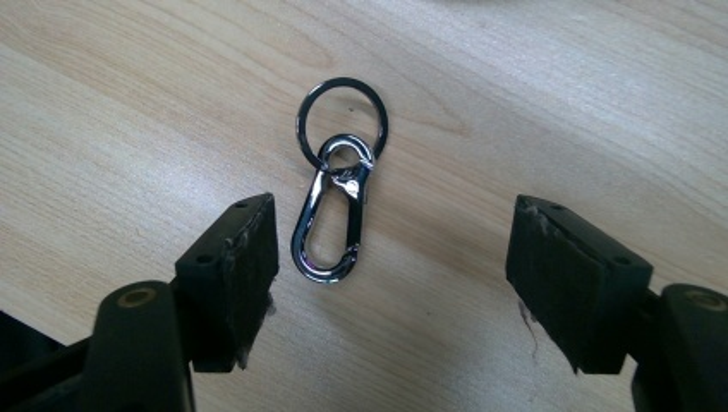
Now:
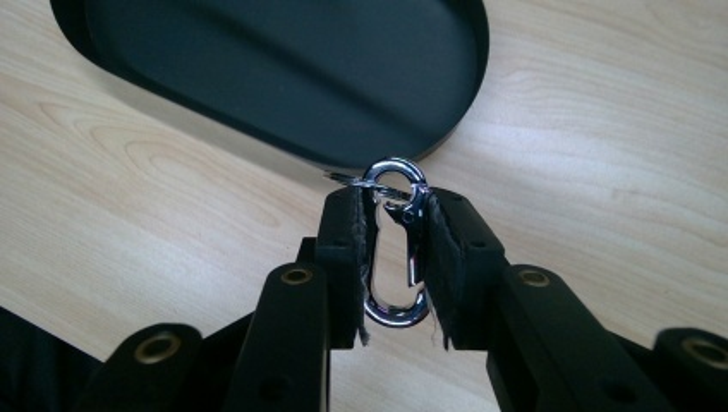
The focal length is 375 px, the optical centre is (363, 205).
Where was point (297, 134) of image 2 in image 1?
out of view
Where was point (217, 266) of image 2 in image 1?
[208, 147]
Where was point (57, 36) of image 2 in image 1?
out of view
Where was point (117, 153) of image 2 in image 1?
out of view
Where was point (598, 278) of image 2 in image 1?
out of view
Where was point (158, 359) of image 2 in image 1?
on the gripper
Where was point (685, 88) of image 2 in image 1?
out of view
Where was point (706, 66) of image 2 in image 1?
out of view
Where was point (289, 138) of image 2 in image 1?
out of view
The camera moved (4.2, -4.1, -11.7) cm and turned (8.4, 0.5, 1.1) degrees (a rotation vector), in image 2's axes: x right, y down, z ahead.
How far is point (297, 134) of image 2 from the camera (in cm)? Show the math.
In image 1: out of view, so can't triangulate
Depth by eye ≈ 24.8 cm
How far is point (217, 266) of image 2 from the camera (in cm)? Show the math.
In image 1: (208, 147)
Lens distortion: small
Without the rotation = (208, 147) rotated by (-8.4, -0.5, -1.1) degrees = (205, 205)
Parallax in y = 205 - 266 = -61 px
Pixels from centre = 205 - 205 = 0 px
Depth = (focal length × move down - pixels from centre × move ahead) / parallax = (375 × (-4.1) - 0 × (-11.7)) / (-61) = (-1537.5 - 0) / (-61) = -1537.5 / (-61) = 25.2 cm
